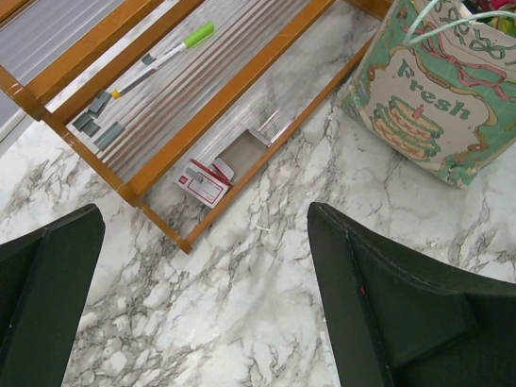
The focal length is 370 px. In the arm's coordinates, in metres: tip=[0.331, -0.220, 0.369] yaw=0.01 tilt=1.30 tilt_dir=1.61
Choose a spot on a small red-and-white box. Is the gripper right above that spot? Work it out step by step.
Small red-and-white box: pixel (203, 184)
Spot straight below the gripper: (244, 293)
Gap right in the image ~ -0.050 m
Gap up in the image ~ 0.139 m
Image right, in the arm's axes = (cos(yaw), sin(yaw)) = (cos(0.01), sin(0.01)) = (1.000, 0.010)
Image up, in the arm's axes = (-sin(yaw), cos(yaw)) = (-0.010, 1.000)
Move = gap right * image right + gap up * image up = -0.050 * (1.000, 0.010) + 0.139 * (-0.010, 1.000) = (-0.051, 0.139) m
Goal = tip + move = (0.331, -0.220) + (-0.051, 0.139) = (0.280, -0.081) m
Length of the move = sqrt((-0.051)**2 + 0.139**2) = 0.148 m
Lined up (within 0.02 m)? 0.148 >= 0.02, so no
